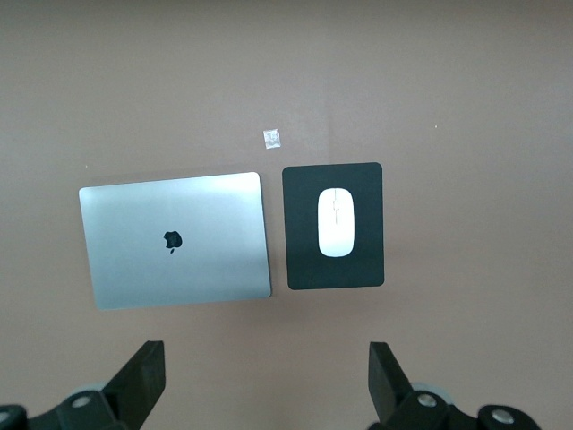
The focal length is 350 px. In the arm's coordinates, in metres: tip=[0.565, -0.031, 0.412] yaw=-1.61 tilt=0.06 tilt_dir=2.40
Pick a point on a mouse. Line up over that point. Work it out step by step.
Mouse: at (335, 201)
Where the gripper would land: (292, 223)
Gap right in the image: about 0.070 m
Gap up in the image: about 0.035 m
Image right, in the arm's axes = (cos(yaw), sin(yaw)) = (cos(-1.61), sin(-1.61)) = (-0.039, -0.999)
Image up, in the arm's axes = (-sin(yaw), cos(yaw)) = (0.999, -0.039)
Move = gap right * image right + gap up * image up = 0.070 * (-0.039, -0.999) + 0.035 * (0.999, -0.039) = (0.032, -0.071) m
Goal = tip + move = (0.565, -0.031) + (0.032, -0.071) = (0.597, -0.102) m
Distance to move = sqrt(0.032^2 + (-0.071)^2) = 0.078 m
Lined up already (within 0.02 m)? 0.078 >= 0.02, so no
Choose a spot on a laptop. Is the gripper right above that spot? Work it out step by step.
Laptop: at (174, 241)
Where the gripper would land: (292, 223)
Gap right in the image: about -0.197 m
Gap up in the image: about -0.028 m
Image right, in the arm's axes = (cos(yaw), sin(yaw)) = (cos(-1.61), sin(-1.61)) = (-0.039, -0.999)
Image up, in the arm's axes = (-sin(yaw), cos(yaw)) = (0.999, -0.039)
Move = gap right * image right + gap up * image up = -0.197 * (-0.039, -0.999) + (-0.028) * (0.999, -0.039) = (-0.020, 0.198) m
Goal = tip + move = (0.565, -0.031) + (-0.020, 0.198) = (0.545, 0.167) m
Distance to move = sqrt((-0.020)^2 + 0.198^2) = 0.199 m
Lined up (within 0.02 m)? 0.199 >= 0.02, so no
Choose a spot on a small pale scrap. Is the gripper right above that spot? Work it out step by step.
Small pale scrap: at (271, 134)
Where the gripper would land: (292, 223)
Gap right in the image: about -0.033 m
Gap up in the image: about 0.144 m
Image right, in the arm's axes = (cos(yaw), sin(yaw)) = (cos(-1.61), sin(-1.61)) = (-0.039, -0.999)
Image up, in the arm's axes = (-sin(yaw), cos(yaw)) = (0.999, -0.039)
Move = gap right * image right + gap up * image up = -0.033 * (-0.039, -0.999) + 0.144 * (0.999, -0.039) = (0.145, 0.027) m
Goal = tip + move = (0.565, -0.031) + (0.145, 0.027) = (0.710, -0.004) m
Distance to move = sqrt(0.145^2 + 0.027^2) = 0.147 m
Lined up (within 0.02 m)? 0.147 >= 0.02, so no
